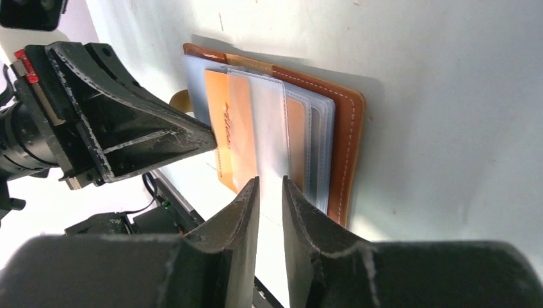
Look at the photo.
Is the gap between the fingertips and the tan-orange card located at [218, 91] smaller than 20 cm?

Yes.

